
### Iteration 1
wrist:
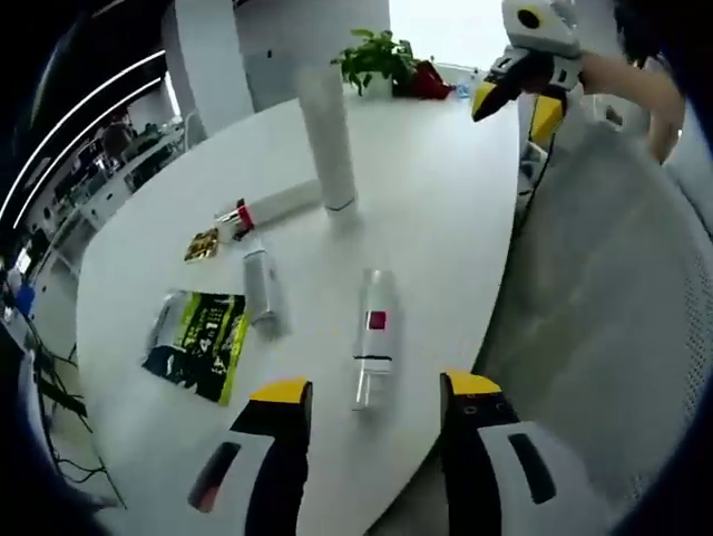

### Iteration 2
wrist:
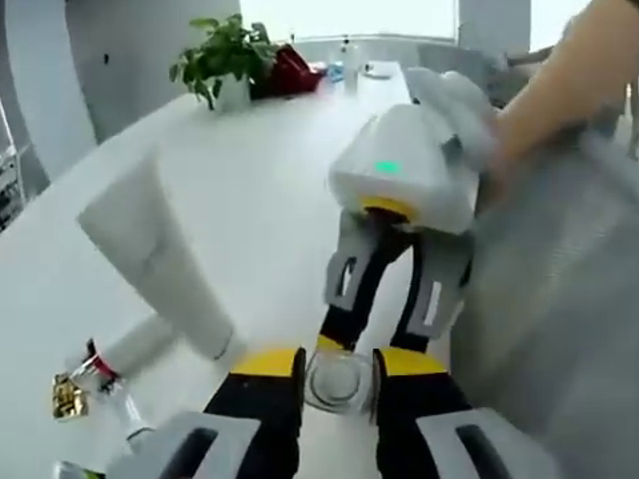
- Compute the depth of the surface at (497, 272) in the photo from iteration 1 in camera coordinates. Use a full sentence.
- Measured from the camera, the surface at (497, 272) in the photo from iteration 1 is 229 mm away.
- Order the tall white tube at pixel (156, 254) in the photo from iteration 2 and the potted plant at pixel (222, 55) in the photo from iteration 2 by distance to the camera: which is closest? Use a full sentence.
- Of the potted plant at pixel (222, 55) in the photo from iteration 2 and the tall white tube at pixel (156, 254) in the photo from iteration 2, the one nearer the lens is the tall white tube.
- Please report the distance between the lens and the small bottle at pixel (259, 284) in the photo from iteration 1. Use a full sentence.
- Seen from the camera, the small bottle at pixel (259, 284) in the photo from iteration 1 lies at a depth of 210 mm.
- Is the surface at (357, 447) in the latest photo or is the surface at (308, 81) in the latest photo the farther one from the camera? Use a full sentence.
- Ranking the surface at (357, 447) in the latest photo and the surface at (308, 81) in the latest photo by depth, the farther comes out as the surface at (308, 81) in the latest photo.
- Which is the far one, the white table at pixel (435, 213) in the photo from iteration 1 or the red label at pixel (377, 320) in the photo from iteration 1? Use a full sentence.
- Between the white table at pixel (435, 213) in the photo from iteration 1 and the red label at pixel (377, 320) in the photo from iteration 1, the object deeper in the scene is the white table.
